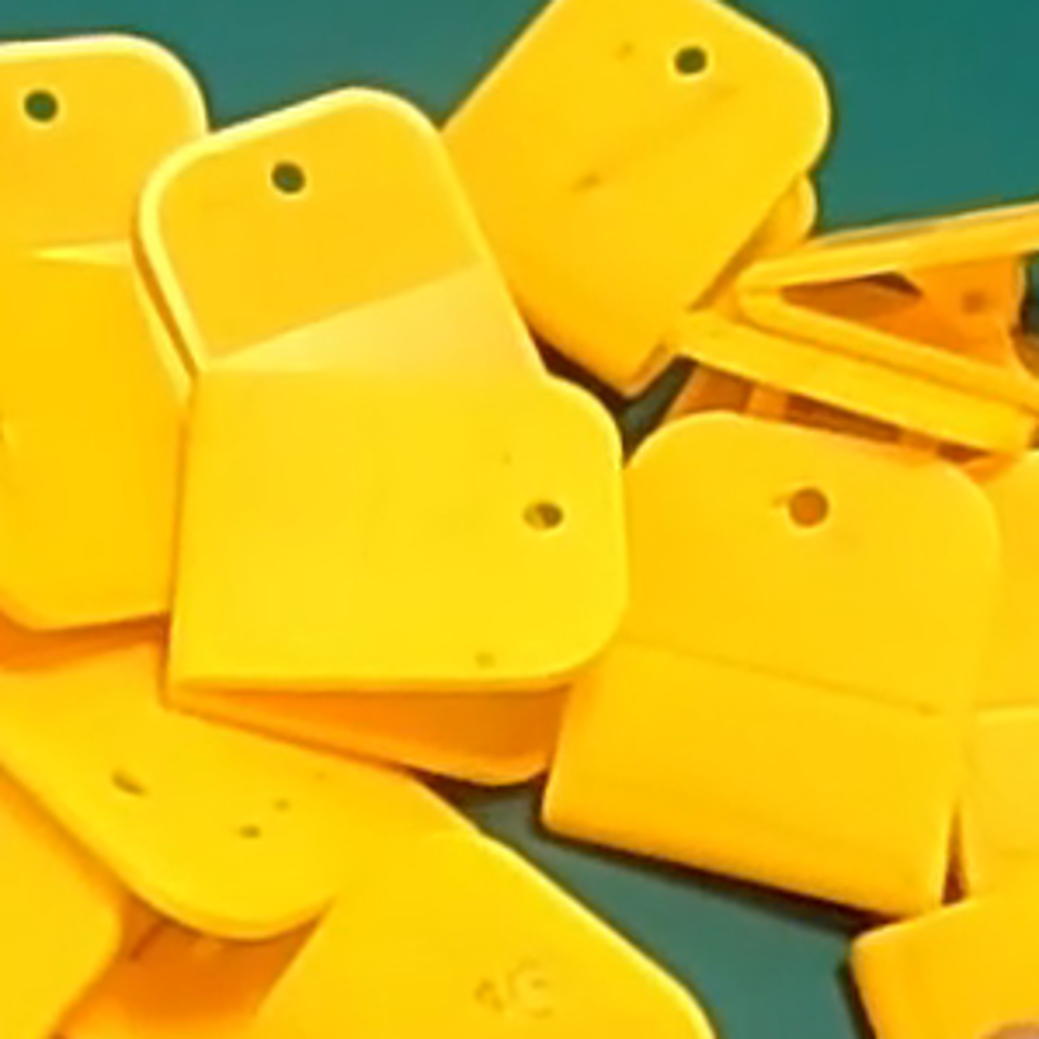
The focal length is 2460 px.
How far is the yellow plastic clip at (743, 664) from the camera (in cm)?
30.2
